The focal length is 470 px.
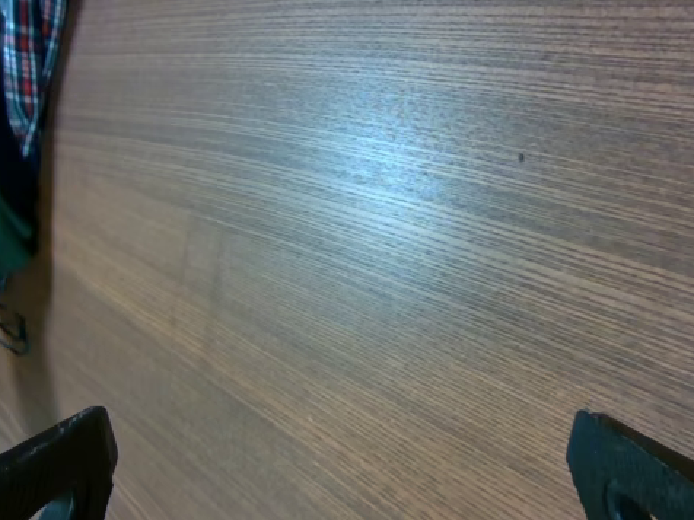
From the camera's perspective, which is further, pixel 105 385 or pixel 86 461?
pixel 105 385

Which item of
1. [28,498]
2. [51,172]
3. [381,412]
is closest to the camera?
[28,498]

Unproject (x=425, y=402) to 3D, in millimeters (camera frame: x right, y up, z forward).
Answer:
(38, -69, 229)

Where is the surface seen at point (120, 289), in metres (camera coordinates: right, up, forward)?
(-0.186, -0.024, 0.390)

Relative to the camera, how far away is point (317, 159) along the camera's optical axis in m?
0.269

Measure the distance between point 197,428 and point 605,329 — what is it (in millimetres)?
270

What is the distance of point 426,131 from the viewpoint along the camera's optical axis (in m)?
0.228

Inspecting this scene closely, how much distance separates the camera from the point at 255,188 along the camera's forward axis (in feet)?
0.976

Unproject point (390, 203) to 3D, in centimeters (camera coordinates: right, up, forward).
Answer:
(2.2, 2.9, 24.0)

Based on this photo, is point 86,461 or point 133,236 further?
point 133,236

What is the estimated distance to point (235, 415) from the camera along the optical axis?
30.8 cm

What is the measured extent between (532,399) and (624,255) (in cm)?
7.0

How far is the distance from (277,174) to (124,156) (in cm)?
17.6

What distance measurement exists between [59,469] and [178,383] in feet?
0.930

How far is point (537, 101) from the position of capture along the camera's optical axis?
198 millimetres

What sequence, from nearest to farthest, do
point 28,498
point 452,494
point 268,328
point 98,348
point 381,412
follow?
point 28,498 < point 452,494 < point 381,412 < point 268,328 < point 98,348

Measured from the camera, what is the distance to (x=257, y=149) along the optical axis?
297 millimetres

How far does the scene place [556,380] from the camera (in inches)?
7.62

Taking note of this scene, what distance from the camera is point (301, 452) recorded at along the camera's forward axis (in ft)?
0.901

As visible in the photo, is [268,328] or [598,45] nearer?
[598,45]

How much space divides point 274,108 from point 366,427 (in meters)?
0.193

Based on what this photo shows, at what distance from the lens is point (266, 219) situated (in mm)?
292
